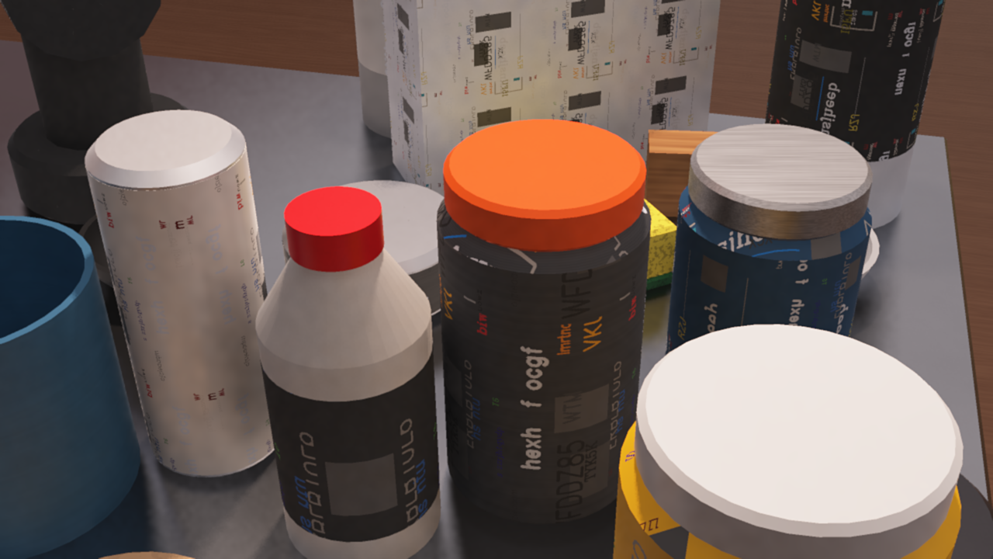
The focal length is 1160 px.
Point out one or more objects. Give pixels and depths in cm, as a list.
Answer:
- can (187,284): 39.3 cm
- jar (541,315): 36.6 cm

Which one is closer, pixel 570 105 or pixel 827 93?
pixel 827 93

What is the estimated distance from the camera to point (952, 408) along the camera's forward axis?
1.564 feet

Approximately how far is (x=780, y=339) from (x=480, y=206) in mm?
105

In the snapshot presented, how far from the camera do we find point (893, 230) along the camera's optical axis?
59.3 centimetres

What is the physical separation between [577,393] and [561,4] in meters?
0.257

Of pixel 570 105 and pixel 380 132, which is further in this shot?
pixel 380 132

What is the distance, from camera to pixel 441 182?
1.978ft

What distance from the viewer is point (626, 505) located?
0.905 feet

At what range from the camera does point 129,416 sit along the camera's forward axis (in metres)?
0.442

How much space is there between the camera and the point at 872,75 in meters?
0.544

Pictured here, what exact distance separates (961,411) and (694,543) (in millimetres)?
262

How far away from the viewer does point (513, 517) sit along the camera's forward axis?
0.417m

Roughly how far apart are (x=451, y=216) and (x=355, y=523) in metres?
0.111

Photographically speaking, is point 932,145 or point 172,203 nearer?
point 172,203

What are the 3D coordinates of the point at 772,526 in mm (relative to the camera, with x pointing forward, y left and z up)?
(243, -58, -52)

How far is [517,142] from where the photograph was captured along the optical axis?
15.22 inches

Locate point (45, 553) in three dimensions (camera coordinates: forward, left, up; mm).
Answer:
(415, 162, -98)
